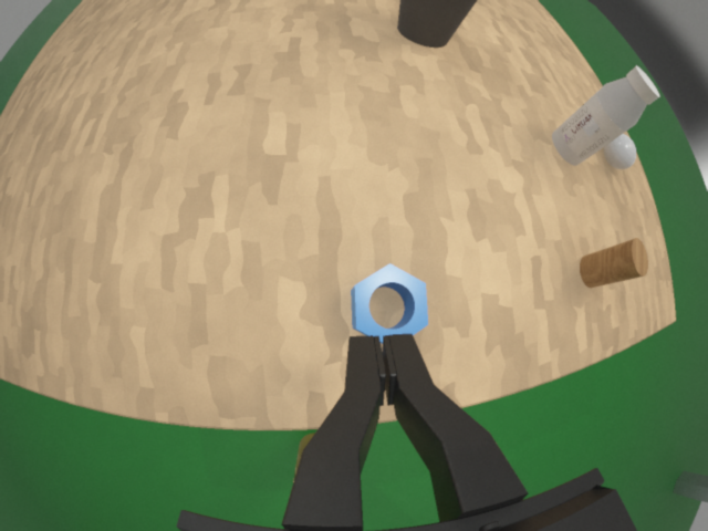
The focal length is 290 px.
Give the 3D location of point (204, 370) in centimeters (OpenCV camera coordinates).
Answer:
(-8.9, 6.2, 14.8)

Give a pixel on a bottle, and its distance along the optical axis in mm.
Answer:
(604,116), 151 mm

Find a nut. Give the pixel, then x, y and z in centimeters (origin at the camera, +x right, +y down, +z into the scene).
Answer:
(408, 295), at (3.0, 1.7, 15.6)

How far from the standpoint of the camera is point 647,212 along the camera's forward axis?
228 mm

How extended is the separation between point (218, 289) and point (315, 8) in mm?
301

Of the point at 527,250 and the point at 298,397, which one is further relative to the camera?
the point at 527,250

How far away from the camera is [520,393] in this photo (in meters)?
0.81

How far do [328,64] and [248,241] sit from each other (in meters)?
0.17

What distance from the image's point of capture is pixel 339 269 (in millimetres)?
169

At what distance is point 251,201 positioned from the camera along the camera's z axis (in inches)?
6.76

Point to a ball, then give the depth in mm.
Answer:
(621, 153), 198 mm

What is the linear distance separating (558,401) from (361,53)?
1198mm

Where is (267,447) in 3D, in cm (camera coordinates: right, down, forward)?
(-25.0, 52.5, 69.6)

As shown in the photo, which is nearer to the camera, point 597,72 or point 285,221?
point 285,221

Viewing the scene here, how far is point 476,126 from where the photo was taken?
0.677 feet

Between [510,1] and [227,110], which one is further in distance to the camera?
[510,1]

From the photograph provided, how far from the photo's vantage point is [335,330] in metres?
0.16

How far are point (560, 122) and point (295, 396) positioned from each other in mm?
350

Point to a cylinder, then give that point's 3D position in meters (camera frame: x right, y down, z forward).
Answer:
[614, 263], at (0.194, -0.001, 0.154)

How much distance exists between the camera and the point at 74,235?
15.1 centimetres

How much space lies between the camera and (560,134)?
206mm
